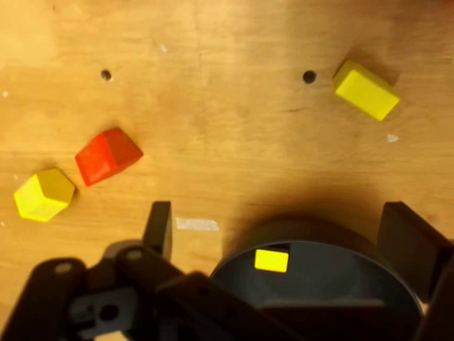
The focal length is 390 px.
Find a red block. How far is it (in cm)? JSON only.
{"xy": [107, 156], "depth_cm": 31.1}
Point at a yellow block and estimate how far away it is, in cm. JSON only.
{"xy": [44, 195], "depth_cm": 34.5}
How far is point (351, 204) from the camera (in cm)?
32.1
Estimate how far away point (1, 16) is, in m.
0.31
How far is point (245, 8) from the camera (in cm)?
26.6
